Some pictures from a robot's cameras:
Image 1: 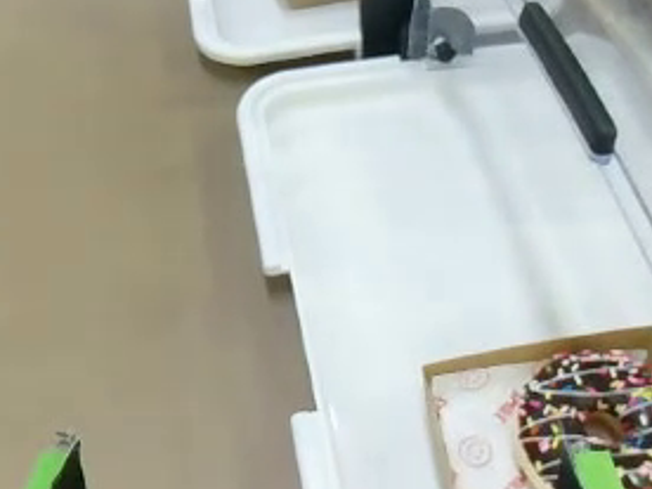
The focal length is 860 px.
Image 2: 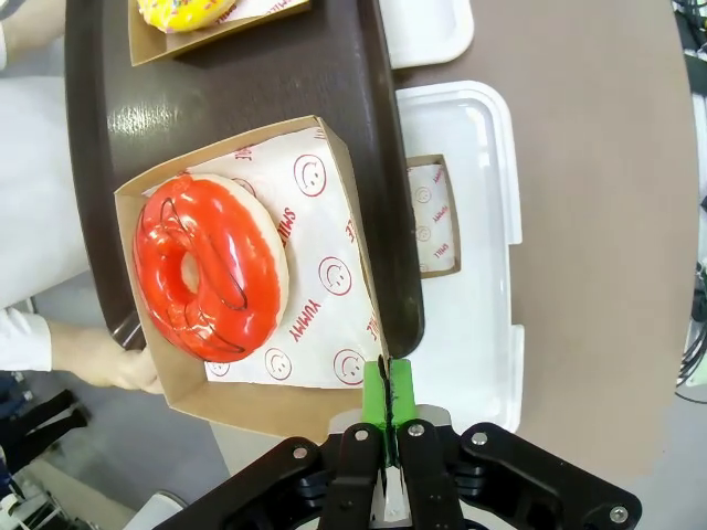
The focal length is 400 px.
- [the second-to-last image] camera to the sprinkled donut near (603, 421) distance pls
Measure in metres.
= 0.430
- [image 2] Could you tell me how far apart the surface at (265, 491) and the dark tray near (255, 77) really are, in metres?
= 0.286
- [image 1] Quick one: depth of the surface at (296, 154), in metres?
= 0.597
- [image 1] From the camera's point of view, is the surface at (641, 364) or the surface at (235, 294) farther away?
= surface at (235, 294)
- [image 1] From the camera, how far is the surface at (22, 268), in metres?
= 0.553
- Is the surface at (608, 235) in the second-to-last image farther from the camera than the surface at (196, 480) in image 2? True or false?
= false
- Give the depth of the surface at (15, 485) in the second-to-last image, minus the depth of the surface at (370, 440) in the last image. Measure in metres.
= 0.355
